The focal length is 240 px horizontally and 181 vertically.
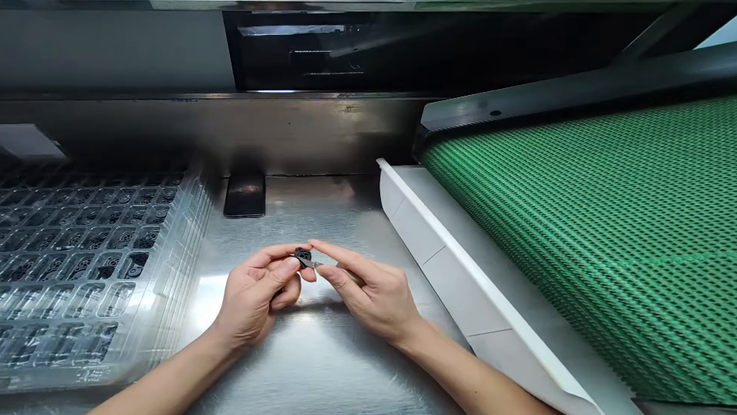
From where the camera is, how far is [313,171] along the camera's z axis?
555mm

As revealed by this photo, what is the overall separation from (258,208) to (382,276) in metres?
0.307

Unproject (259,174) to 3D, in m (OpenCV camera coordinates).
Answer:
(-0.248, -0.107, 0.516)

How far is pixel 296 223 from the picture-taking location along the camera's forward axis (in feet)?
1.389

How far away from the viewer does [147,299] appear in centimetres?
18.9

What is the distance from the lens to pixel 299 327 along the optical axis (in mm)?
284

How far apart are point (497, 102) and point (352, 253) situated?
1.338ft

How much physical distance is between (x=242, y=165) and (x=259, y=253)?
14.88 inches

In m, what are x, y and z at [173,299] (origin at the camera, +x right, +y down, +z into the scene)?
(-0.230, 0.150, 0.223)

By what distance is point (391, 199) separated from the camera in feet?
1.515

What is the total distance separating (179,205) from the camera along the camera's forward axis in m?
0.300

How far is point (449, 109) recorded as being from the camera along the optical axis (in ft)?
1.499

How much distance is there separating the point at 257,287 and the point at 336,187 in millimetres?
384

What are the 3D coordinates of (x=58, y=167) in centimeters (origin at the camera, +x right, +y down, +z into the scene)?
(-54.9, -10.4, 28.3)

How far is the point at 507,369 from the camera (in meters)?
0.282

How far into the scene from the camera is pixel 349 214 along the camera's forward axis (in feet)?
1.582

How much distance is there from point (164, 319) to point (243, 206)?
28.1 cm
